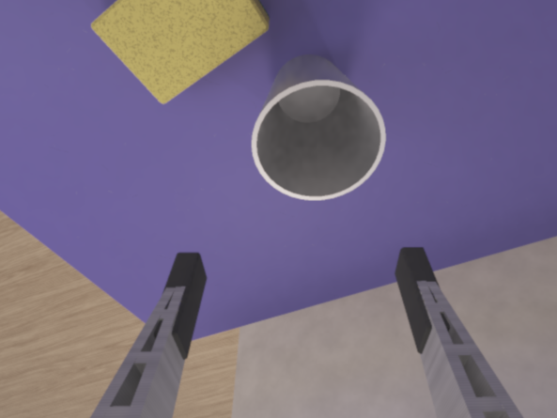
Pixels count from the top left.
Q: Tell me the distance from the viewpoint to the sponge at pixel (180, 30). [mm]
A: 243mm
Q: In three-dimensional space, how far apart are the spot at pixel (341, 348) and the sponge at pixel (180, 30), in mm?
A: 604mm
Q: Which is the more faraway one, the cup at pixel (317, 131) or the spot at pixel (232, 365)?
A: the spot at pixel (232, 365)
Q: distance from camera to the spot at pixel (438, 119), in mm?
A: 316mm
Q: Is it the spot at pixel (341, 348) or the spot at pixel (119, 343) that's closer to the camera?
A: the spot at pixel (341, 348)
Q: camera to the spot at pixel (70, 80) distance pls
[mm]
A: 298mm
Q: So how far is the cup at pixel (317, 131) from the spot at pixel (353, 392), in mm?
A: 494mm
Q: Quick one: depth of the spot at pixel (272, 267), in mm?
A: 446mm
